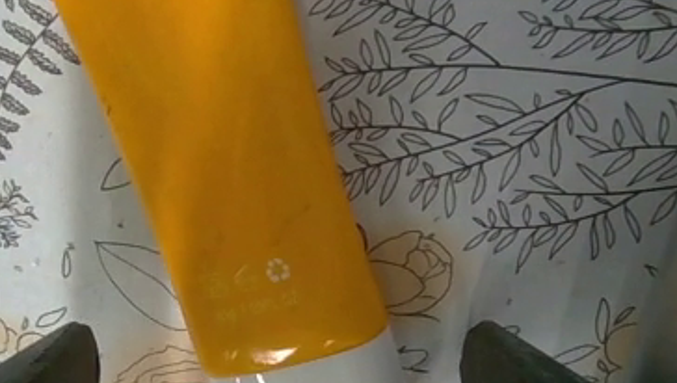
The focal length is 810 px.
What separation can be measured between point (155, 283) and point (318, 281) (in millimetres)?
42

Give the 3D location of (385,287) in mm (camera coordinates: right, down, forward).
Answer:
(9, 18, 153)

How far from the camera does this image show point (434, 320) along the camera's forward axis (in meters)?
0.153

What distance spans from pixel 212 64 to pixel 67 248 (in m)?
0.054

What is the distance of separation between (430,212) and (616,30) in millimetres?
43

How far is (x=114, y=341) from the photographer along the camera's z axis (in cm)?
16.2

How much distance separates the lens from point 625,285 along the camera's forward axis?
148mm

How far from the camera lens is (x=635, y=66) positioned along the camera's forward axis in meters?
0.138

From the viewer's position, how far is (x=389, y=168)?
0.481 ft

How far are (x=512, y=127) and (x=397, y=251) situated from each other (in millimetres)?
30

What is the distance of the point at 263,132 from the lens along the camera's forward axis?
0.130 m

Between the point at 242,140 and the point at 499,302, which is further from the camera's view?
the point at 499,302

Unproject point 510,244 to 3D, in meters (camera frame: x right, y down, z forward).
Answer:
(0.031, 0.010, 0.148)

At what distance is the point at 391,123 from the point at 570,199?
0.112 ft

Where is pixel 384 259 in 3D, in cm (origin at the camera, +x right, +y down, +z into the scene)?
(0.8, 1.3, 15.1)

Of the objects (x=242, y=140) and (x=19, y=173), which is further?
(x=19, y=173)

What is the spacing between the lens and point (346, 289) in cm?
13.4

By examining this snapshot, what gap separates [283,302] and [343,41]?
0.046 metres

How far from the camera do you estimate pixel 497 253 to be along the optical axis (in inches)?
5.85

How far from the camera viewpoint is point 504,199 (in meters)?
0.146

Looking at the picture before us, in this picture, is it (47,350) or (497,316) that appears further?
(497,316)
